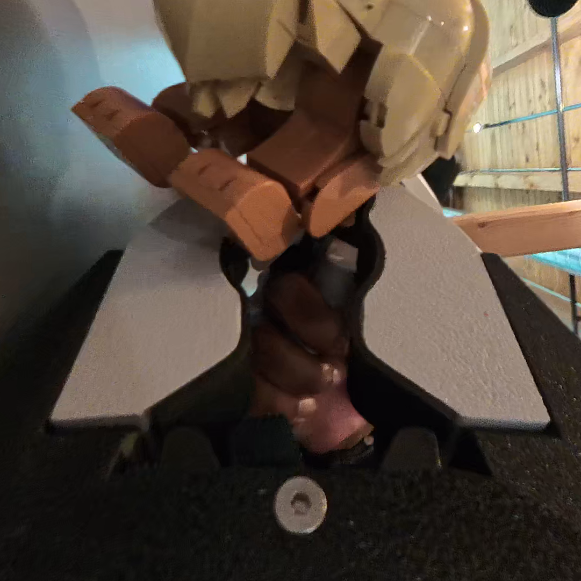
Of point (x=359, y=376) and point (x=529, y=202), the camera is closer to point (x=359, y=376).
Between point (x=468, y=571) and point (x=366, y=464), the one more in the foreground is point (x=468, y=571).
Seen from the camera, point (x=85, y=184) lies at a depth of 11.5 cm.
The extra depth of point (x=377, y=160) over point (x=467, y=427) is 2.3 cm.
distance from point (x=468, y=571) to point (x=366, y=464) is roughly 22.4 cm
